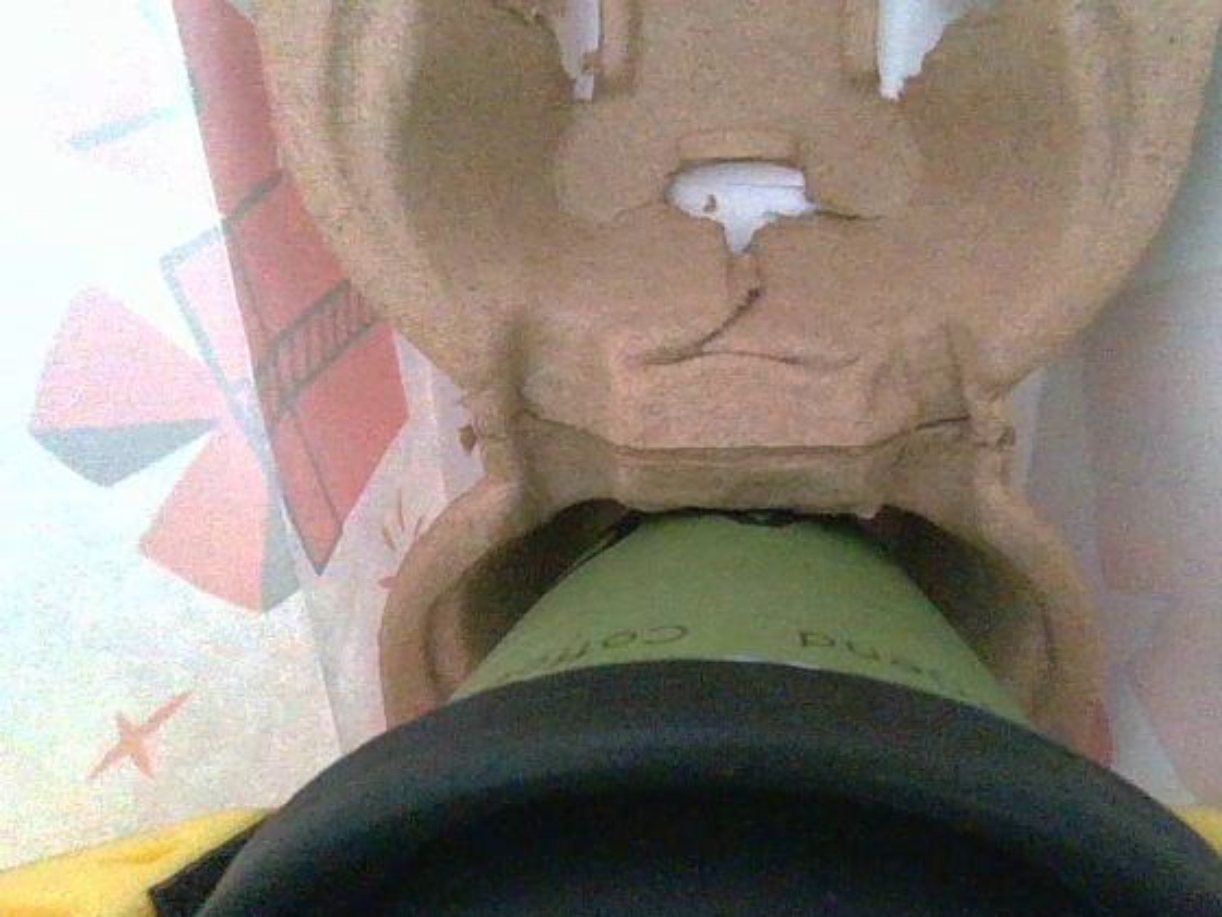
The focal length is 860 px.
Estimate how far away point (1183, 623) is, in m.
0.168
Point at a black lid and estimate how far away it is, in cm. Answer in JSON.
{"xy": [651, 852], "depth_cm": 5.9}
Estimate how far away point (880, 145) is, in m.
0.136
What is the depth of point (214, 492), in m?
0.170
